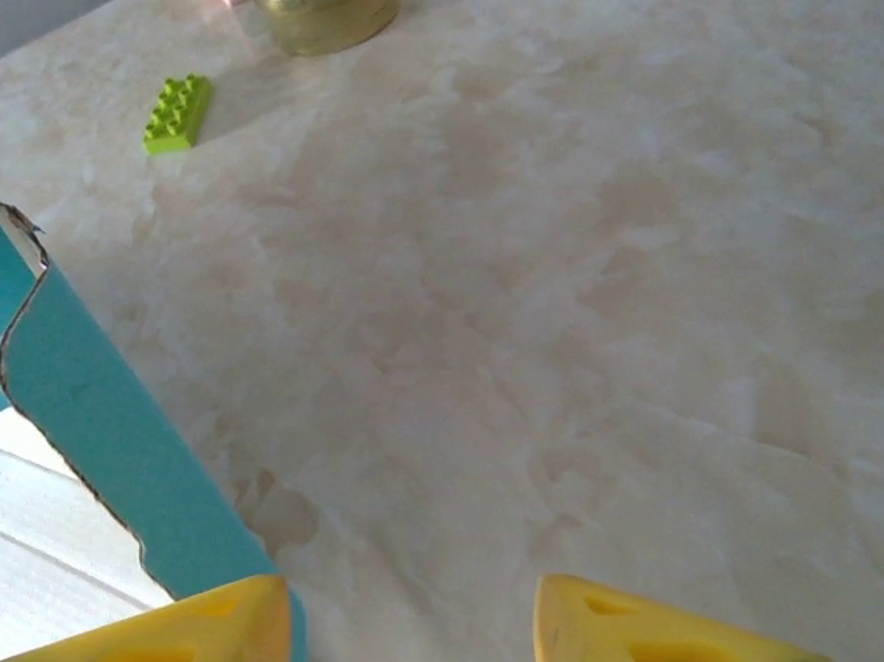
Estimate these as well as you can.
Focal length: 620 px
gripper has to go left to reach the paper box at pixel (46, 403)?
yes

Let me know the depth of the paper box at pixel (46, 403). A rough figure will do. Use a full sentence.
The camera is separated from the paper box at pixel (46, 403) by 0.12m.

